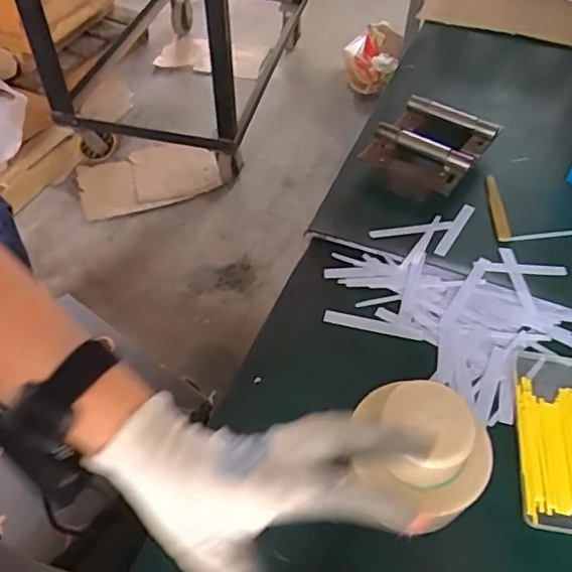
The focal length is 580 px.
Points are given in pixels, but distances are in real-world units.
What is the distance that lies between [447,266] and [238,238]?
1.195 metres

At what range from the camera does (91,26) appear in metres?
2.417

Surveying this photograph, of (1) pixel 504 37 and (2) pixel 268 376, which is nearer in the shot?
(2) pixel 268 376

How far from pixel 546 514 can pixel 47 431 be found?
1.427ft

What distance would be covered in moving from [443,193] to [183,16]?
7.464 ft

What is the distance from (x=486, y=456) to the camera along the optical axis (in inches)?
17.60

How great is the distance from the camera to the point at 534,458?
0.551 metres

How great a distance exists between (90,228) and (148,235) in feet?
0.678

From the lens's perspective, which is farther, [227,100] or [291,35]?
[291,35]

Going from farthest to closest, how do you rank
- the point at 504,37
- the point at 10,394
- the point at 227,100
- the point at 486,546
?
the point at 227,100, the point at 504,37, the point at 486,546, the point at 10,394

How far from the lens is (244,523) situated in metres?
0.309

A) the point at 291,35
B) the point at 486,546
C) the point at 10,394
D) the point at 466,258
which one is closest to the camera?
the point at 10,394

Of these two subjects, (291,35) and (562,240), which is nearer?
(562,240)

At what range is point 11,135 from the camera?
1.840 meters

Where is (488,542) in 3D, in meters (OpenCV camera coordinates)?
(0.176, 0.222, 0.505)

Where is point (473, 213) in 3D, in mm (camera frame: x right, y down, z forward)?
(252, -96, 782)

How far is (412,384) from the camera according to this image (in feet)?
1.530

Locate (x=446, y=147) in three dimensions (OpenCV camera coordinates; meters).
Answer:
(0.219, -0.189, 0.796)

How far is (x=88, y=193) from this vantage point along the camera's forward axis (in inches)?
78.86

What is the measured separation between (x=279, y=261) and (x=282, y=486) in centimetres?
148.5

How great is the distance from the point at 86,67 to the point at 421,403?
94.54 inches

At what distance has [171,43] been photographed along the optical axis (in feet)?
8.404

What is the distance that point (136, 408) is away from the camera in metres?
0.338
